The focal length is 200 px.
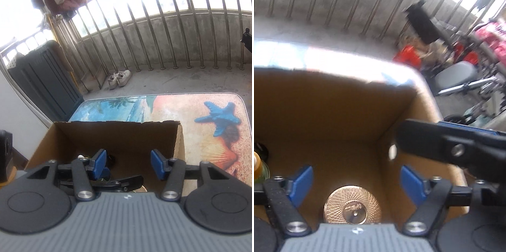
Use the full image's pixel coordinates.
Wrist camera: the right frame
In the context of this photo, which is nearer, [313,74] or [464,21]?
[313,74]

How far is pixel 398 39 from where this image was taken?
1626 millimetres

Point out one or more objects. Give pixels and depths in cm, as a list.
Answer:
- round gold tin [352, 207]: 18.5 cm
- open cardboard box [279, 101]: 18.2 cm

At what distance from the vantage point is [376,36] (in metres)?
1.577

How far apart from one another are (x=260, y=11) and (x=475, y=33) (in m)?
1.547

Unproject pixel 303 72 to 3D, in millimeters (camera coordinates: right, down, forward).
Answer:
(-66, -46, 163)

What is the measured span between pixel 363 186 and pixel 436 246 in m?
0.206

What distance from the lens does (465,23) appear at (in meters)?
1.523

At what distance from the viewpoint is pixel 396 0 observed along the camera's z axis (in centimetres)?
131.8

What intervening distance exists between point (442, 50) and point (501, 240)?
1.545 metres

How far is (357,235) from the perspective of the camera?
5.8 cm

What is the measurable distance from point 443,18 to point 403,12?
0.362 meters

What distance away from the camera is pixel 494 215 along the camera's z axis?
0.063 metres

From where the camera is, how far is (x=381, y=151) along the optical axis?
0.951 ft

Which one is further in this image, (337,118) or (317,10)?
(317,10)

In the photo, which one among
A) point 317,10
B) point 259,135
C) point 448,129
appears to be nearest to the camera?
point 448,129

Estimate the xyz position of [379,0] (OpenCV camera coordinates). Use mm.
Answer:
(22, -936, 1296)

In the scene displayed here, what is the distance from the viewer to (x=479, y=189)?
0.089 metres
